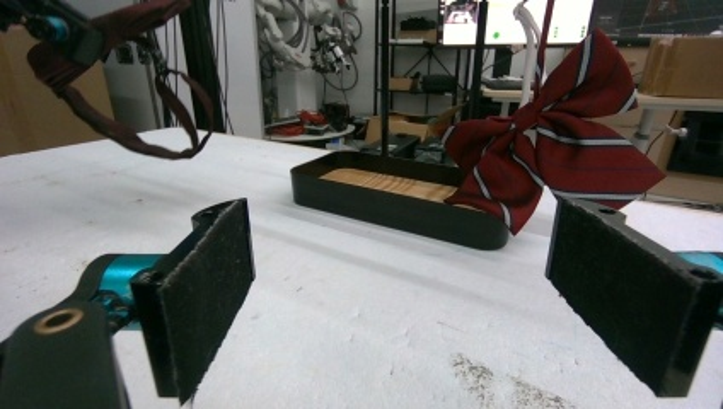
[request] Say which is nearer to the lens: pixel (150, 213) or pixel (69, 113).
[reply] pixel (150, 213)
[request] Compute the depth of pixel (367, 133) in camera coordinates. Measure in m.
[reply] roughly 2.99 m
[request] What is the distance between pixel (150, 213) and pixel (80, 181), measured point to point, in m?
[reply] roughly 0.15 m
[request] Quick one: depth of pixel (80, 181), in m?
[reply] roughly 0.41 m
[request] How far is pixel (486, 195) from pixel (445, 62), in m?
[reply] roughly 3.12 m
[request] Judge whether pixel (404, 79) lies more than 1 m away from the camera.
[reply] yes
[request] what is distance of pixel (445, 62) to the camera
Measure in m.
[reply] roughly 3.10 m
[request] Please estimate how far pixel (367, 133) lies from pixel (69, 113). Measure in m.
[reply] roughly 1.91 m
